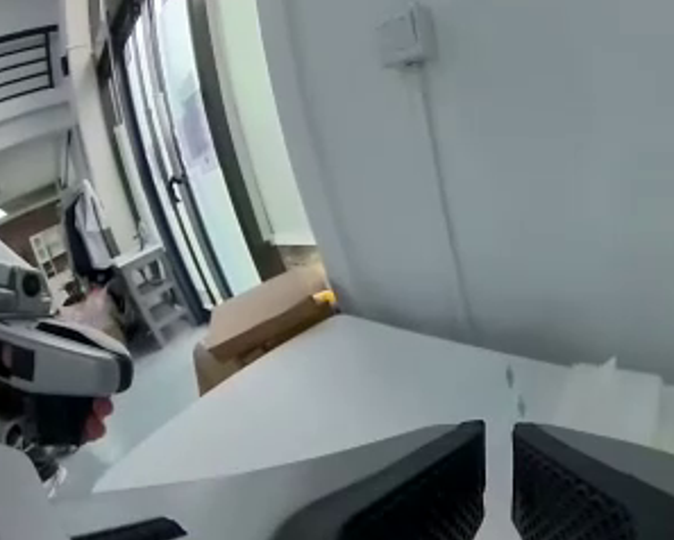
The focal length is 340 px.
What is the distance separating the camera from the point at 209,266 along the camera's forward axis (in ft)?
7.532

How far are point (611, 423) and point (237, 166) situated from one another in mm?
1634

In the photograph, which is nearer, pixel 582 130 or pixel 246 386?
pixel 582 130

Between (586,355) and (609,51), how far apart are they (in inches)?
18.62

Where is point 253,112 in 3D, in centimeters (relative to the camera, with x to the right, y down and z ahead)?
(-36.7, -61.4, 140.4)

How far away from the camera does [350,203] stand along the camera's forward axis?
2.393ft

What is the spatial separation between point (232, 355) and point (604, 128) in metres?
0.791

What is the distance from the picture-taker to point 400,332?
62.3 cm

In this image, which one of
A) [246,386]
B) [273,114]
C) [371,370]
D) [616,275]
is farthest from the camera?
[273,114]

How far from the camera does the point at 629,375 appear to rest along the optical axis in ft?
0.817

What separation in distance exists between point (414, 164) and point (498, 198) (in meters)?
0.165

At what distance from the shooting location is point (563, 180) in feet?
1.253

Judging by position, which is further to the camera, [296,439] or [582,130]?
[296,439]

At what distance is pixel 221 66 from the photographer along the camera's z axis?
1461mm

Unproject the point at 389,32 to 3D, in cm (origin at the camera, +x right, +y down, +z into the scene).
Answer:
(5.2, -36.6, 47.8)

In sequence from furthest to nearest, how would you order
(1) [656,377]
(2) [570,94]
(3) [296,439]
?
(3) [296,439] → (2) [570,94] → (1) [656,377]

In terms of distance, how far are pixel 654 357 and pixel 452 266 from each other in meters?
0.385

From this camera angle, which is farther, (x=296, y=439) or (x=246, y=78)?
(x=246, y=78)

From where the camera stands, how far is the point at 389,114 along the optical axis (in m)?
0.566

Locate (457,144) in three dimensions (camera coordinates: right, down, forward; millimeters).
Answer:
(173, -198, 492)

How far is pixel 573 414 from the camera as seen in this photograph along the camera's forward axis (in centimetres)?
26.4

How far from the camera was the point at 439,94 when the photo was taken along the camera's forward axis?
1.575 ft

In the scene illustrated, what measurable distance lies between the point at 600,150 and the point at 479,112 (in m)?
0.186
